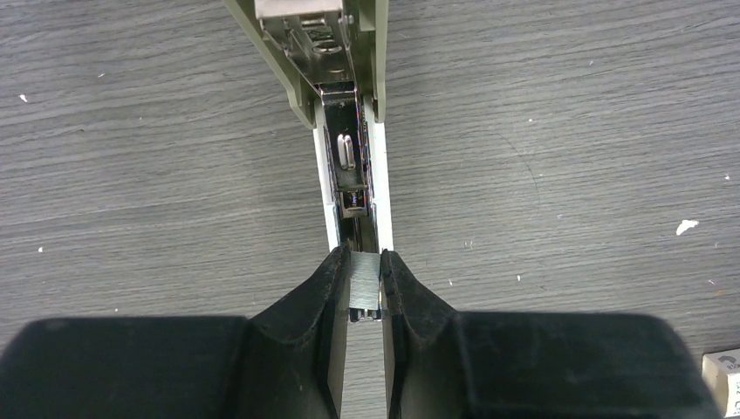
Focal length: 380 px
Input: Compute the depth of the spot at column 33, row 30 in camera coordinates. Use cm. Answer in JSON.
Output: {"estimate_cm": 15.1}
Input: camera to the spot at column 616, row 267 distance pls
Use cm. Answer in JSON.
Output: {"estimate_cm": 18.8}
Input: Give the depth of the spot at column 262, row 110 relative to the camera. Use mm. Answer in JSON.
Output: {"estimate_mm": 162}
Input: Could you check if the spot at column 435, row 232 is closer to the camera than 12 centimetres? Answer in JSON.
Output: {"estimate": false}
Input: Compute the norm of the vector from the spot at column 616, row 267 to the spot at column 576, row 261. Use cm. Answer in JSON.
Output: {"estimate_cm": 2.1}
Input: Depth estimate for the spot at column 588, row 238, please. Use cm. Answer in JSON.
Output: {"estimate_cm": 18.3}
